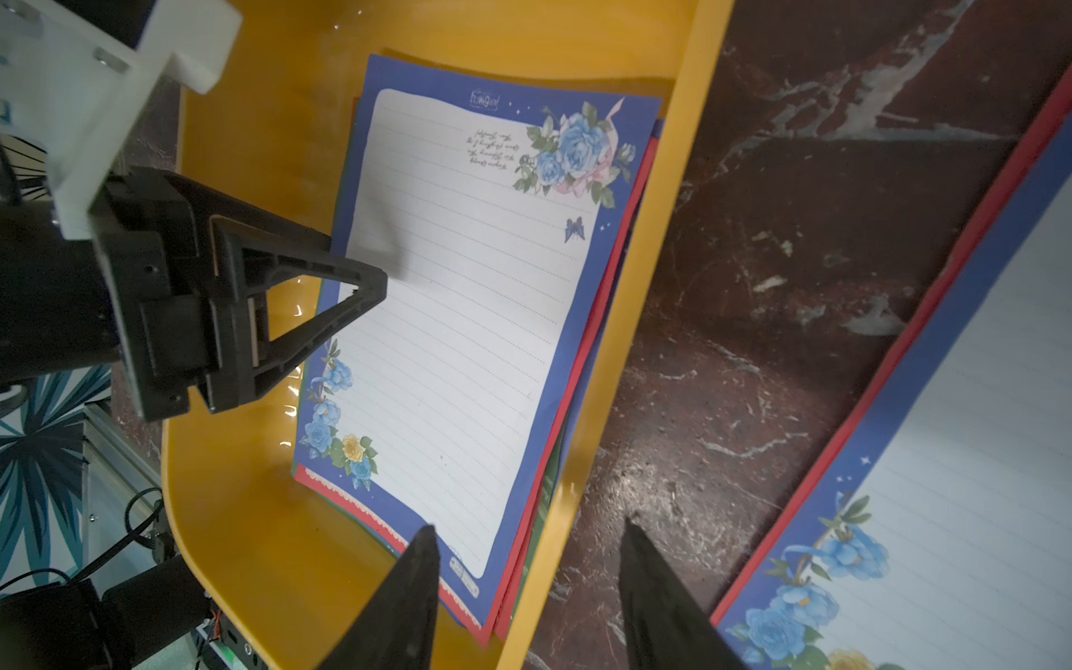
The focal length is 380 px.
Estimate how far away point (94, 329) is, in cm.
12.8
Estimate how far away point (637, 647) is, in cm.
8.1
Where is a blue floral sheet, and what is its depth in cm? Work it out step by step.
Pixel: (463, 289)
Opposite edges: (399, 550), (518, 84)
Span in the image = sqrt((518 - 399)^2 + (550 - 84)^2) = 481 px
Physical span ≈ 25.7 cm
Distance from the camera = focal length * physical span / span in the image = 380 * 25.7 / 481 = 20.3 cm
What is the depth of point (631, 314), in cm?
10.3
